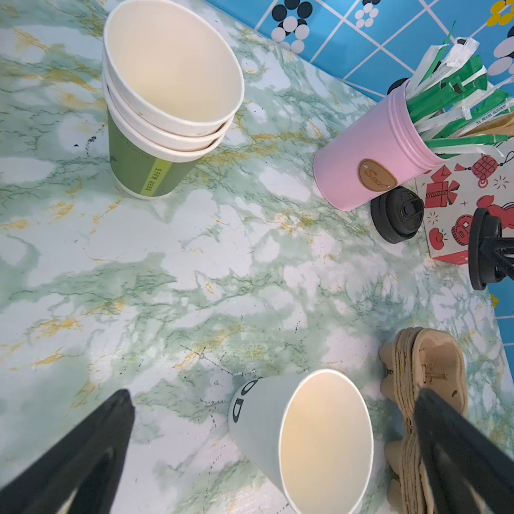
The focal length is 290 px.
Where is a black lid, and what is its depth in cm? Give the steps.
Location: (398, 206)
Edges: (375, 226), (422, 202)
Size in the image = √((422 − 375)² + (226 − 202)²) = 53 px
True size ≈ 9.4 cm
Distance from the camera = focal length × true size / size in the image = 290 × 9.4 / 53 = 51.4 cm
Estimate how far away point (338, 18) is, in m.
0.495
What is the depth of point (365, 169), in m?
0.372
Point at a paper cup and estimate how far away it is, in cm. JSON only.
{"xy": [298, 418], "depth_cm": 29.0}
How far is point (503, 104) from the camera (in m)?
0.284
